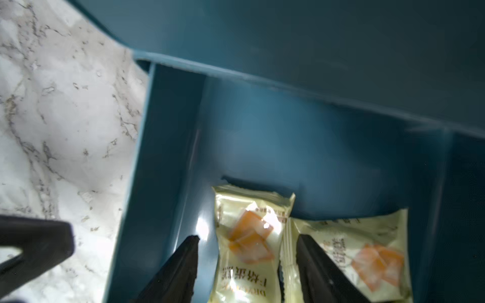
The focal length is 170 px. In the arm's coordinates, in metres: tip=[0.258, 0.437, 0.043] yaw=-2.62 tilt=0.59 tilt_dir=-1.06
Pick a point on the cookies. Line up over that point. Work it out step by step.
Cookies: at (249, 230)
Where the gripper would land: (244, 245)
Error right in the picture ≈ 0.003 m
Error up in the picture ≈ 0.007 m
Picture right, in the arm's axes = (cos(yaw), sin(yaw)) = (cos(-2.62), sin(-2.62)) = (-0.867, -0.498)
Picture up, in the arm's axes = (-sin(yaw), cos(yaw)) = (0.498, -0.867)
Move = error right × picture right + error up × picture up = 0.003 × (-0.867, -0.498) + 0.007 × (0.498, -0.867) = (0.001, -0.008) m
New position = tip + move = (0.258, 0.437) + (0.001, -0.008) = (0.259, 0.429) m
Distance to move = √(0.001² + (-0.008)²) = 0.008 m
Already lined up (within 0.02 m)? 0.008 < 0.02, so yes
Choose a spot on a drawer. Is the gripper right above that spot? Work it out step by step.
Drawer: at (162, 147)
Where the gripper would land: (244, 245)
Error right in the picture ≈ -0.043 m
Error up in the picture ≈ 0.050 m
Picture right, in the arm's axes = (cos(yaw), sin(yaw)) = (cos(-2.62), sin(-2.62)) = (-0.867, -0.498)
Picture up, in the arm's axes = (-sin(yaw), cos(yaw)) = (0.498, -0.867)
Move = error right × picture right + error up × picture up = -0.043 × (-0.867, -0.498) + 0.050 × (0.498, -0.867) = (0.062, -0.022) m
New position = tip + move = (0.258, 0.437) + (0.062, -0.022) = (0.320, 0.415) m
Distance to move = √(0.062² + (-0.022)²) = 0.066 m
Lined up (within 0.02 m)? 0.066 ≥ 0.02, so no
